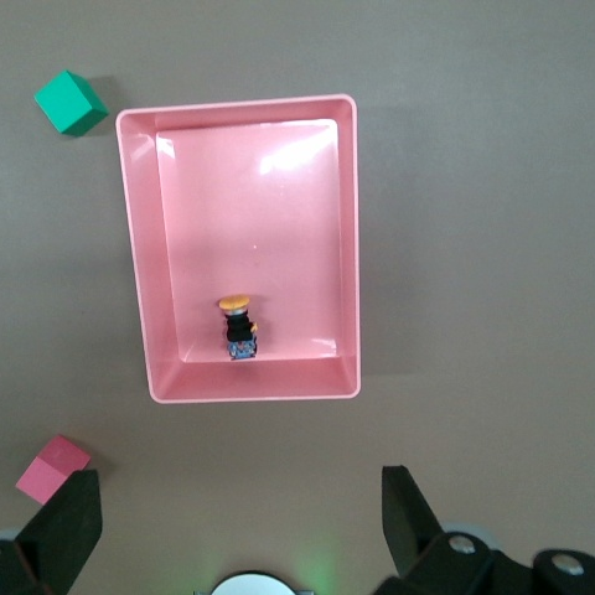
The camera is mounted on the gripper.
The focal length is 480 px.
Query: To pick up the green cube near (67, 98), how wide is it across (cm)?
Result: 6.1 cm
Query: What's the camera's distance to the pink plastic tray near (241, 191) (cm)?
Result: 58.6 cm
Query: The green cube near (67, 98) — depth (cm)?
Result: 52.3 cm
